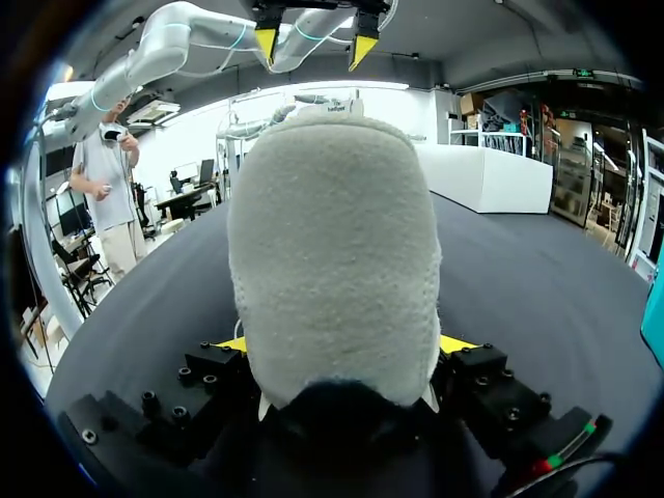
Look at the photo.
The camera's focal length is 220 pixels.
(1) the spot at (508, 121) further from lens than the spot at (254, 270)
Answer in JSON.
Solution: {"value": true}
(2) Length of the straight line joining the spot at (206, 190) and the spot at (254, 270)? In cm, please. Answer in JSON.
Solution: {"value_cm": 209.4}
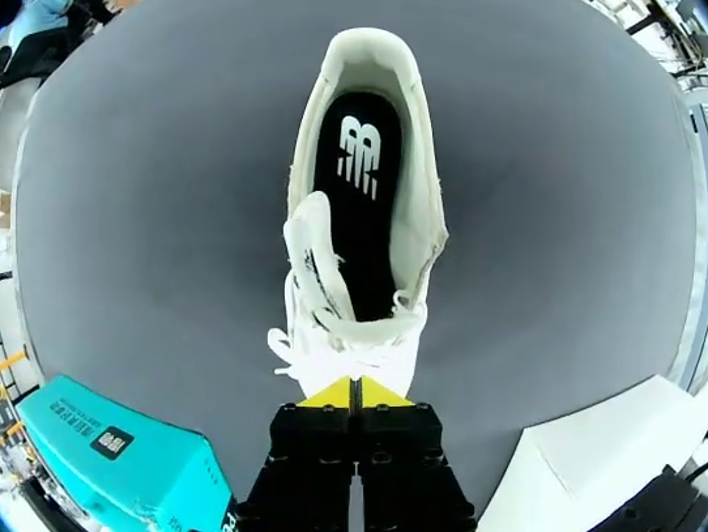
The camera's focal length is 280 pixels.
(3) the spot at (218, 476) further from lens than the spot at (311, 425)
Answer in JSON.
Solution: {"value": true}
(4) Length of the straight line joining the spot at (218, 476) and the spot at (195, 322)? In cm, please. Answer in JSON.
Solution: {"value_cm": 23.3}
